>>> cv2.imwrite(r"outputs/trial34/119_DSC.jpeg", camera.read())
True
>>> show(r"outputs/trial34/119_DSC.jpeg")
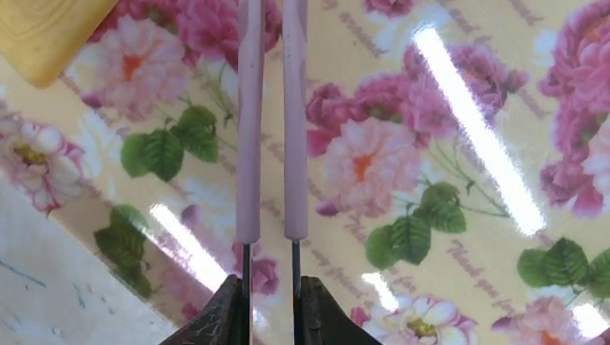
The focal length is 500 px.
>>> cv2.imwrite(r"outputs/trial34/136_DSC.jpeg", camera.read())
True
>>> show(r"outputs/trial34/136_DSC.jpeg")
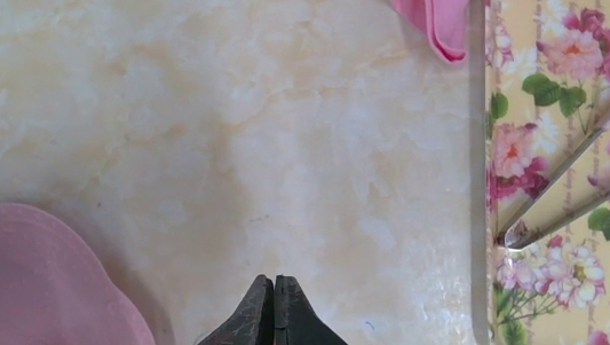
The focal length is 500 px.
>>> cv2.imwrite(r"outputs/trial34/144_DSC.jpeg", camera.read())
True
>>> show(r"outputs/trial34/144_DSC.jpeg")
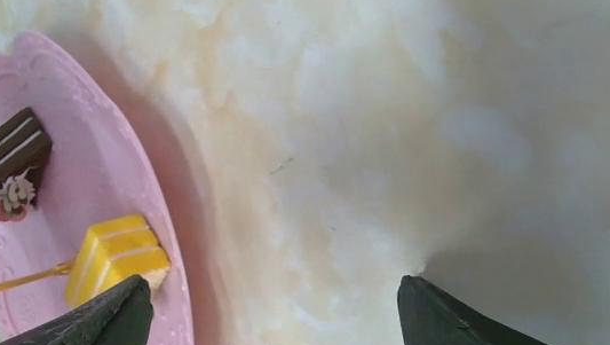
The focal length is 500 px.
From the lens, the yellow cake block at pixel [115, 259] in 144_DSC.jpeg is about 8.5 inches away.
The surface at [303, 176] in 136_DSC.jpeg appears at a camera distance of 12.2 inches.
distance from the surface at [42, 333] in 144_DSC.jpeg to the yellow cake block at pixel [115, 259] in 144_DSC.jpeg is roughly 4.9 inches
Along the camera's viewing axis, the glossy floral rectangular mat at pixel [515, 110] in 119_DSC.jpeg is 6.1 inches out.
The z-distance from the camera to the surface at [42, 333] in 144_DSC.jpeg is 3.7 inches.
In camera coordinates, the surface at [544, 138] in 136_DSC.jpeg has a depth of 11.9 inches.
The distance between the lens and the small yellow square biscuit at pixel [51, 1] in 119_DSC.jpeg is 5.9 inches.
